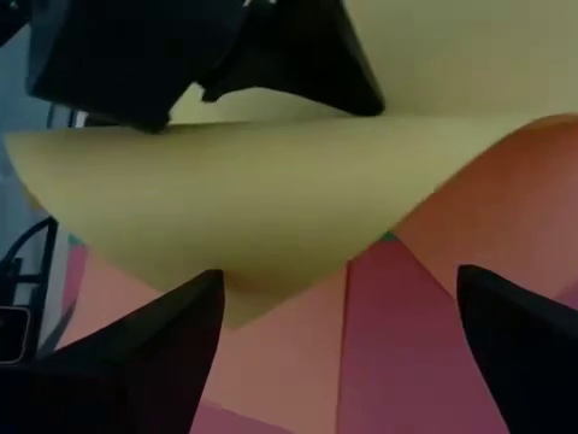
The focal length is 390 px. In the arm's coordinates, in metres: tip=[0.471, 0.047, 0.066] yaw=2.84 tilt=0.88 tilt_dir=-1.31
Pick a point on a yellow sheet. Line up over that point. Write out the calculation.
Yellow sheet: pixel (217, 200)
Going straight down, the gripper lands at: (408, 308)
Offset right in the picture ≈ -0.027 m
Offset up in the picture ≈ 0.024 m
Picture right, in the arm's axes = (cos(yaw), sin(yaw)) = (cos(2.84), sin(2.84)) = (-0.955, 0.297)
Picture up, in the arm's axes = (-sin(yaw), cos(yaw)) = (-0.297, -0.955)
Move = offset right × picture right + offset up × picture up = -0.027 × (-0.955, 0.297) + 0.024 × (-0.297, -0.955) = (0.019, -0.031) m
New position = tip + move = (0.471, 0.047) + (0.019, -0.031) = (0.490, 0.016) m
Length of the move = √(0.019² + (-0.031)²) = 0.036 m
Lined up before the move (within 0.02 m)? 0.036 ≥ 0.02, so no
